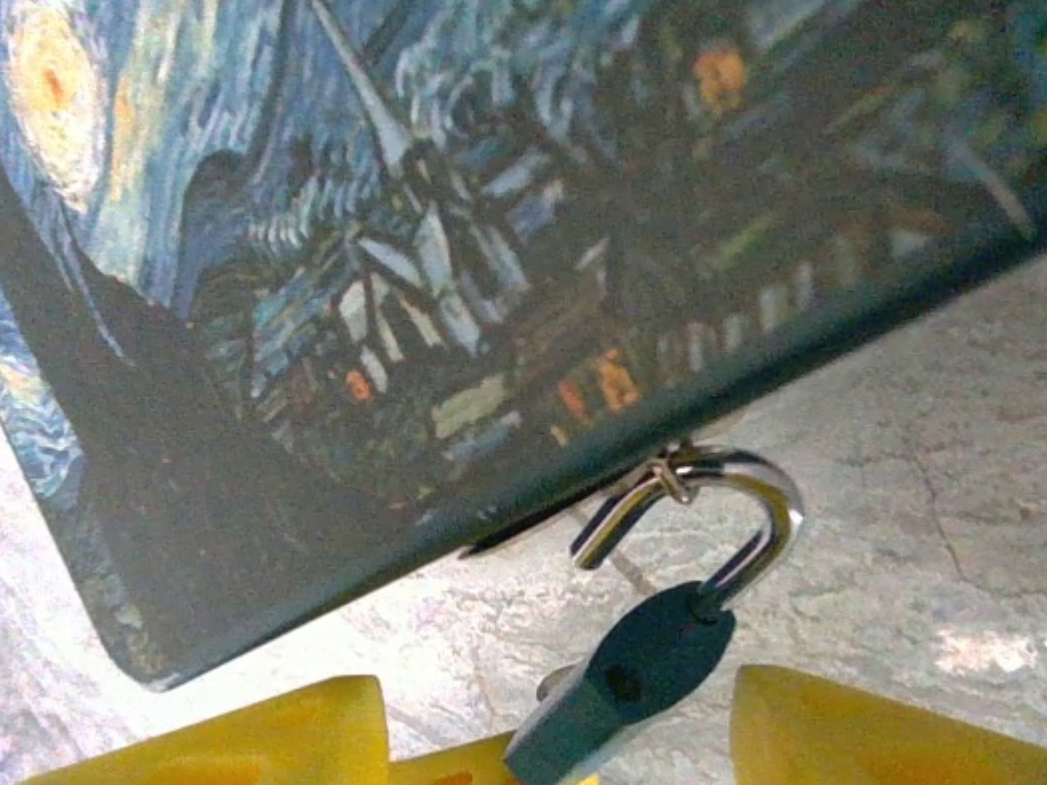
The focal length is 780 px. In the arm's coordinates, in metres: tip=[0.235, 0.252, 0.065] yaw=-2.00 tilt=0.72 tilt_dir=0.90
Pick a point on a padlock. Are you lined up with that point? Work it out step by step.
Padlock: at (619, 683)
Going straight down, the gripper lands at: (595, 681)
Offset right in the picture ≈ 0.004 m
Offset up in the picture ≈ 0.001 m
Picture right, in the arm's axes = (cos(yaw), sin(yaw)) = (cos(-2.00), sin(-2.00)) = (-0.416, -0.909)
Picture up, in the arm's axes = (-sin(yaw), cos(yaw)) = (0.909, -0.416)
Move = offset right * picture right + offset up * picture up = 0.004 * (-0.416, -0.909) + 0.001 * (0.909, -0.416) = (-0.001, -0.004) m
Goal = tip + move = (0.235, 0.252) + (-0.001, -0.004) = (0.234, 0.248) m
Length of the move = sqrt((-0.001)^2 + (-0.004)^2) = 0.004 m
Lined up (within 0.02 m)? 0.004 < 0.02, so yes
